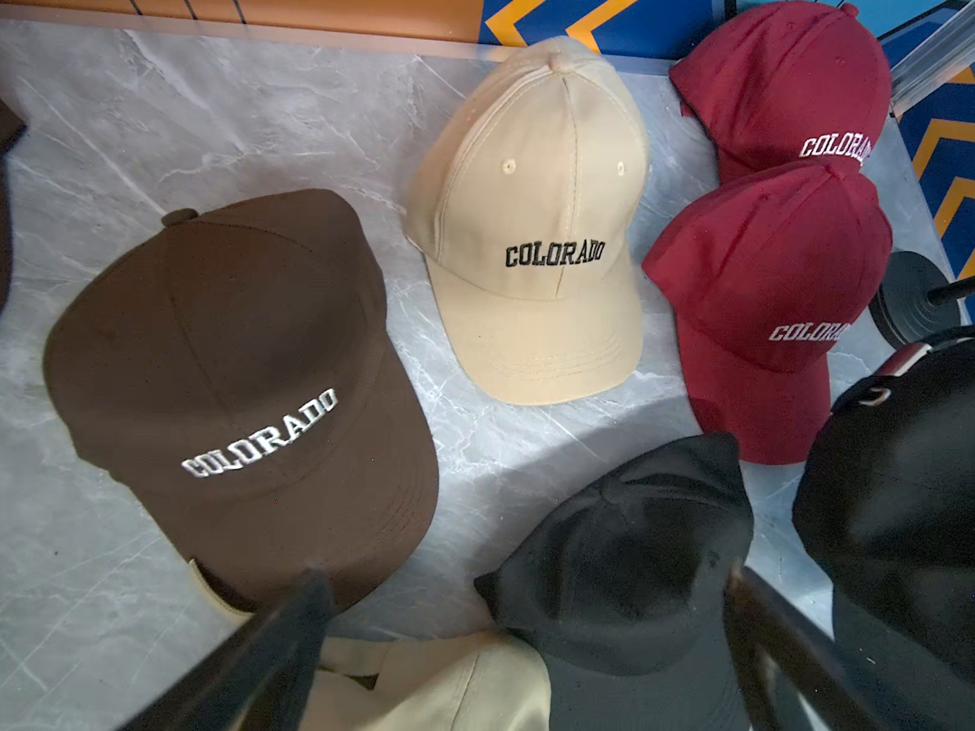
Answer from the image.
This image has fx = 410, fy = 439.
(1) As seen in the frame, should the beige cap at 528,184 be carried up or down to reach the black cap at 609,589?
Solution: down
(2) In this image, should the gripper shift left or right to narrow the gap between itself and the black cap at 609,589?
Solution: right
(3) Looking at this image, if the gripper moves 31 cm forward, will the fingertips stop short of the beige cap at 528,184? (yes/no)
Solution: no
